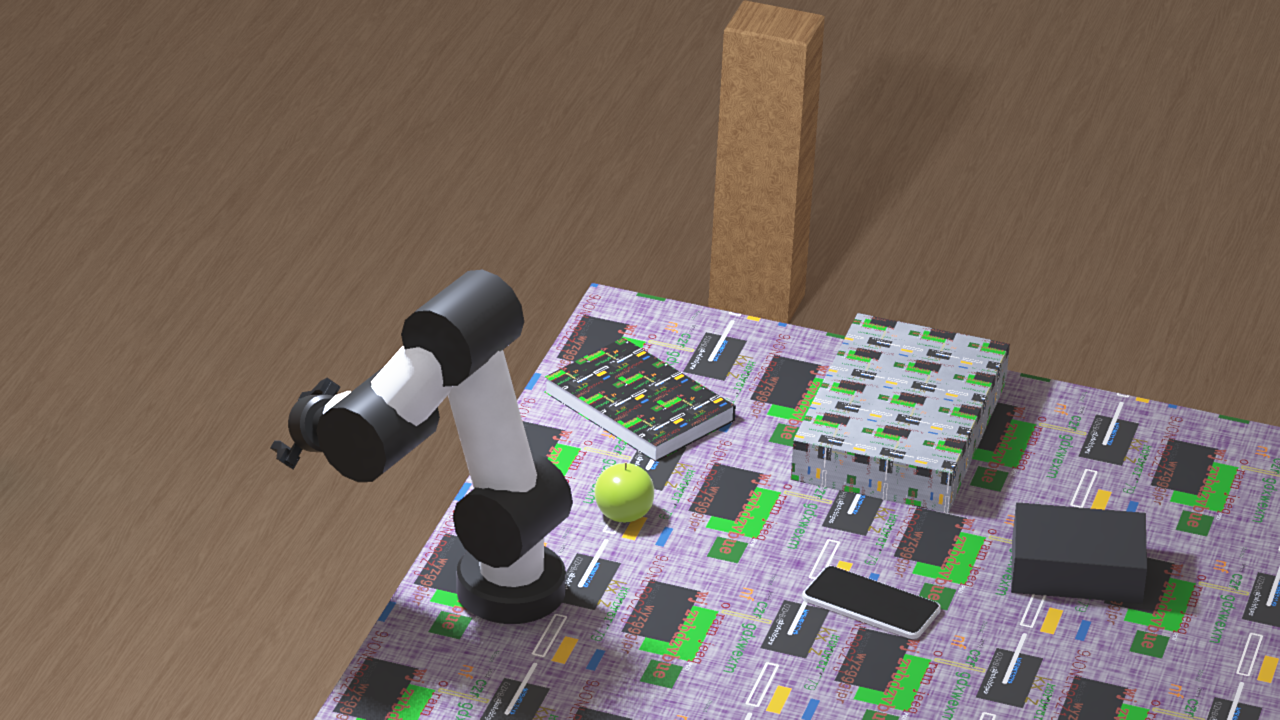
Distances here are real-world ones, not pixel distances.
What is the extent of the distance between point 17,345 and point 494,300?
185.3 centimetres

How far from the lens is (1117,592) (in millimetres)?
4640

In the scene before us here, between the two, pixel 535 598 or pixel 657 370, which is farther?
pixel 657 370

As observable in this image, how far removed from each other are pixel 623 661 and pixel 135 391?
1.710 meters

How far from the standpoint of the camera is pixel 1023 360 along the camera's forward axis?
621.2 cm

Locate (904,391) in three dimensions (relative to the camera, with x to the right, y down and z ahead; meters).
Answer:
(0.306, 0.036, 4.876)

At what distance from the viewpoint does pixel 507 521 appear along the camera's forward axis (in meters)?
4.495

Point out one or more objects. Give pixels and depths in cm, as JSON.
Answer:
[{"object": "phone", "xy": [871, 602], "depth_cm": 461.5}]

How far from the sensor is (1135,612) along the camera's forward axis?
4632mm

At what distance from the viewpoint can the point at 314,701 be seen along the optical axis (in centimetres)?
547.6

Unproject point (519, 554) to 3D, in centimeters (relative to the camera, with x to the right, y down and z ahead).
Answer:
(-12.9, 20.8, 450.8)

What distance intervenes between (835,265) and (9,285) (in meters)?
1.246

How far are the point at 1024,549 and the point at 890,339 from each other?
422mm

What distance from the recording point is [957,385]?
4.891 m

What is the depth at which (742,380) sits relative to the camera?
498.4 centimetres

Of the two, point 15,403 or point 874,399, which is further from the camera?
point 15,403

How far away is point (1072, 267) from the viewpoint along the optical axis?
6433 mm
